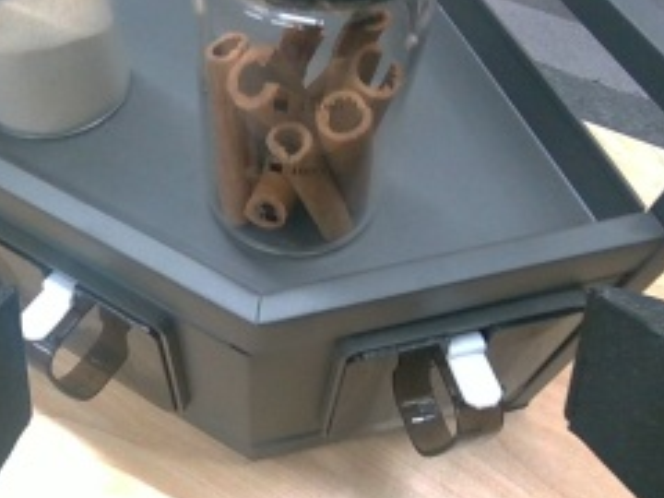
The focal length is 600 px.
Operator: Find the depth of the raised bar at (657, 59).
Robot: 0.172 m
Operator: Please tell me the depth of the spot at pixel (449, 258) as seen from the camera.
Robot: 0.165 m
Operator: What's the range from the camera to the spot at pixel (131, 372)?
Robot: 0.227 m
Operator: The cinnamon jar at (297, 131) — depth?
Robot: 0.144 m
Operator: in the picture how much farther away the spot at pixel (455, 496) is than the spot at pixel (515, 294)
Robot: 0.077 m
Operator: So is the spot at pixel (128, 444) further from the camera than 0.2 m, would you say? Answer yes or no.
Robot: yes
